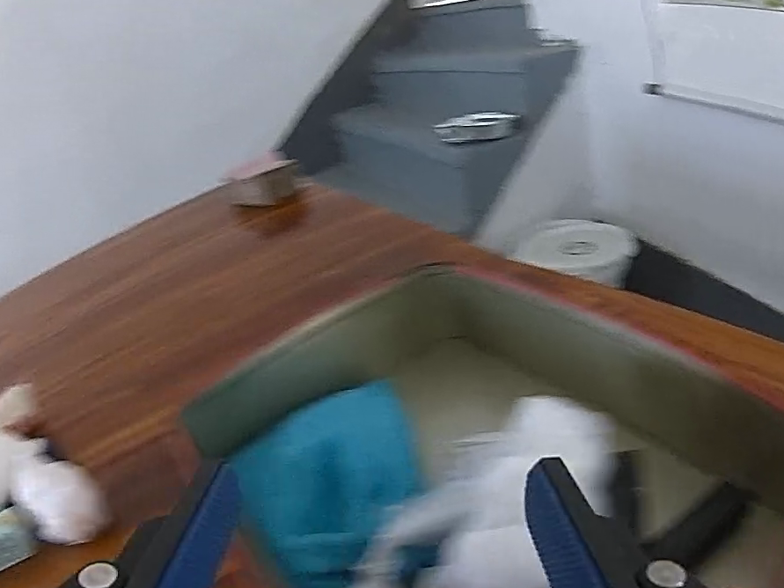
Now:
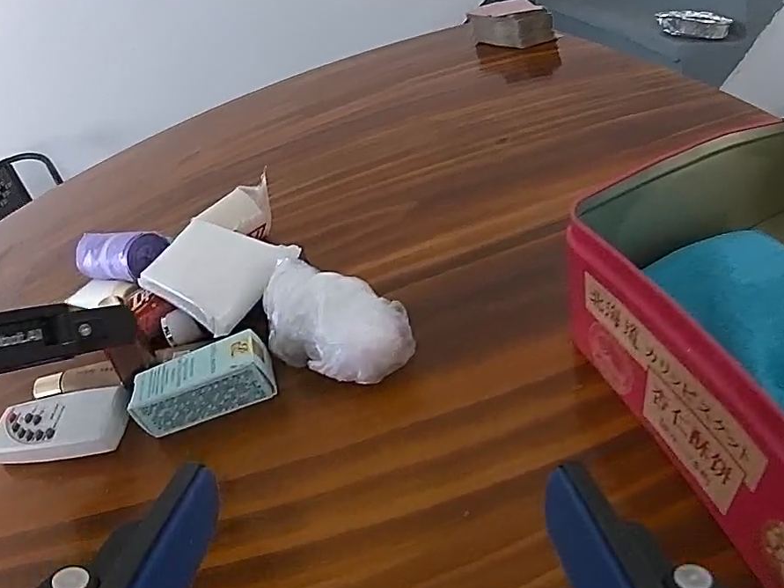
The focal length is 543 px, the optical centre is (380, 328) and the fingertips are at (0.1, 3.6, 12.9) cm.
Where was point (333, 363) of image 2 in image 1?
[51, 532]
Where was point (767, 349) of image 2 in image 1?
[289, 506]
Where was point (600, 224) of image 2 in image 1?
[199, 421]
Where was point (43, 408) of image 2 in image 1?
out of view
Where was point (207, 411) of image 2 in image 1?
out of view
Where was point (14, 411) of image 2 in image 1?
out of view
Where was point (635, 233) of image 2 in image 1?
[245, 415]
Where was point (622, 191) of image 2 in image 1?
[222, 390]
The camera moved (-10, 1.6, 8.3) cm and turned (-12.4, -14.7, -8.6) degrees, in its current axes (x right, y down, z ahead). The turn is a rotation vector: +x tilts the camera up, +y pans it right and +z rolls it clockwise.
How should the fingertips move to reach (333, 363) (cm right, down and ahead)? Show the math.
Match in image 1: (51, 532)
Lens distortion: too large to triangulate
Estimated depth ≈ 21.3 cm
Right of the camera = (x - centre x) * depth / focal length = (333 - 380) * 21.3 / 543 = -1.8 cm
Down from the camera = (y - centre y) * depth / focal length = (363 - 328) * 21.3 / 543 = 1.4 cm
Offset = (right, down, depth) - fingertips = (-1.8, 1.4, 21.3) - (0.1, 3.6, 12.9) = (-1.9, -2.2, 8.4) cm
Would the fingertips close on that exact spot? no
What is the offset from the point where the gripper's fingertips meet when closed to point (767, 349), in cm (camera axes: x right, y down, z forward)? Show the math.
Match in image 1: (289, 506)
Lens distortion: too large to triangulate
Estimated depth ≈ 12.7 cm
Right of the camera ≈ 11.1 cm
Down from the camera ≈ 0.6 cm
Offset = (right, down, depth) - fingertips = (11.1, 0.6, 12.7) - (0.1, 3.6, 12.9) = (11.0, -3.0, -0.2) cm
Would the fingertips close on that exact spot? no
